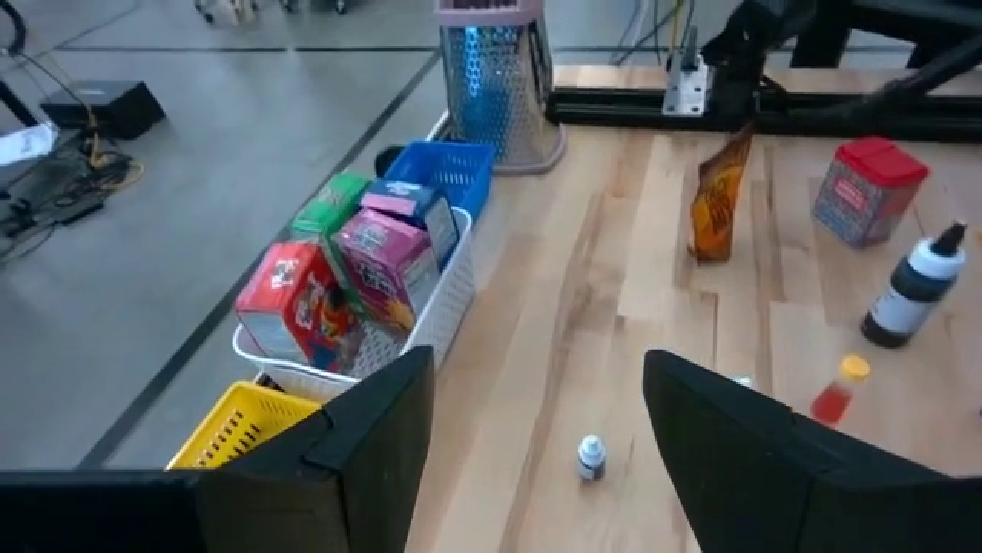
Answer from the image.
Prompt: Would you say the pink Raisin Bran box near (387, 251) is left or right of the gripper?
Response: Left

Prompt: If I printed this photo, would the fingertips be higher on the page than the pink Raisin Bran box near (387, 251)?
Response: No

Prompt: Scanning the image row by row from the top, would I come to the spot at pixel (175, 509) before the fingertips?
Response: No

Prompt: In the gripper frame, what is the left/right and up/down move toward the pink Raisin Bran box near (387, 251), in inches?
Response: 3.6 inches to the left, then 2.0 inches down

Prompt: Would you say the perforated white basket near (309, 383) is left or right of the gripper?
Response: Left

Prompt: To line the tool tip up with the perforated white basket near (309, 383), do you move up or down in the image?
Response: Down

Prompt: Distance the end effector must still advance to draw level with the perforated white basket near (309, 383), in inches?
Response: 9.0 inches

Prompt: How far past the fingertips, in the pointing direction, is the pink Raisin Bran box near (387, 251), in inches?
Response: 10.3 inches

